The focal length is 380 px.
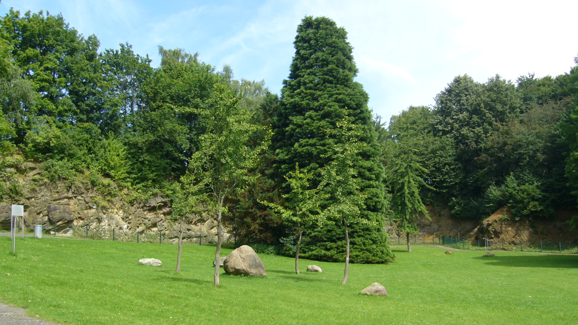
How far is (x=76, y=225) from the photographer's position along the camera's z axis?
103ft

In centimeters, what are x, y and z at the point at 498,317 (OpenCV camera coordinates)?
(739, 545, 1330)

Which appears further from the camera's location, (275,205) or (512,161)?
(512,161)

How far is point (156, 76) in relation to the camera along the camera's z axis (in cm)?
4238

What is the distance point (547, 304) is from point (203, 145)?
15684 mm

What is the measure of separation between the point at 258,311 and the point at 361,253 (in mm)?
19625

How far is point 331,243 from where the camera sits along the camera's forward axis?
102 feet

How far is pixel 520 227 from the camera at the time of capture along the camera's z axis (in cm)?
4766

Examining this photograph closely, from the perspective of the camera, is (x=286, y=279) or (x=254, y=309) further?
(x=286, y=279)

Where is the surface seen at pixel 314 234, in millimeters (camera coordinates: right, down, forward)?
(2086, 6009, 31312)

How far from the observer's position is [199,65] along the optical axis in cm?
4594

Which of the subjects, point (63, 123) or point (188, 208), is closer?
point (188, 208)

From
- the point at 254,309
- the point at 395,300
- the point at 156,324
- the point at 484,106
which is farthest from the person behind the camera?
the point at 484,106

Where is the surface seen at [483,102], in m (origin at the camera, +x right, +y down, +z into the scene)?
(30.13, -9.25, 58.41)

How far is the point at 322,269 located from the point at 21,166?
2622 cm

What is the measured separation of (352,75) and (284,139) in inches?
346

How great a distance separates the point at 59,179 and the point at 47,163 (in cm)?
166

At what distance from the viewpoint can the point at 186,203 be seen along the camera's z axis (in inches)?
711

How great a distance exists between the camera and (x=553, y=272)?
25766 millimetres

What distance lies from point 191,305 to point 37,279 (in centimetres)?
599

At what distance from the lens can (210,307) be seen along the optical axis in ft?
39.7

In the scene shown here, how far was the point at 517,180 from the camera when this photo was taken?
50.3 m

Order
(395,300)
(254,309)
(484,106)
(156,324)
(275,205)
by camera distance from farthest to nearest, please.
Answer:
(484,106) > (275,205) > (395,300) > (254,309) > (156,324)
